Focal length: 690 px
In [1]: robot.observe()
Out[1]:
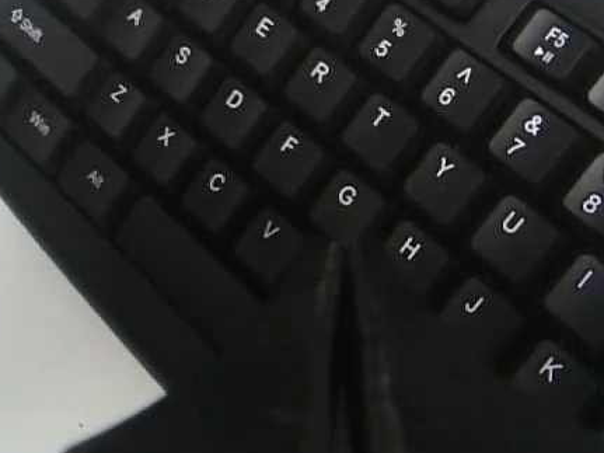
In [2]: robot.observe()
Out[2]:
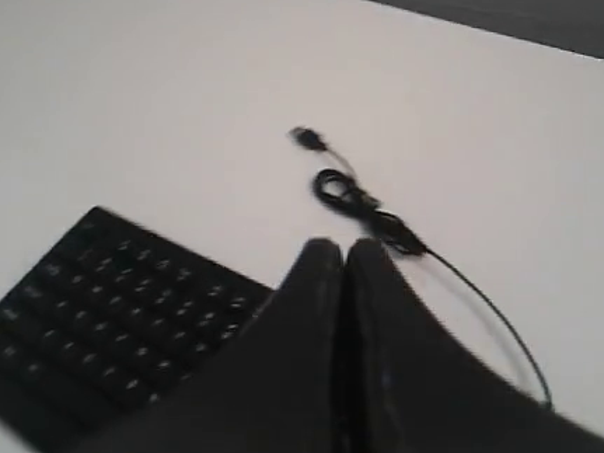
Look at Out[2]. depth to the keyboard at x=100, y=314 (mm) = 472
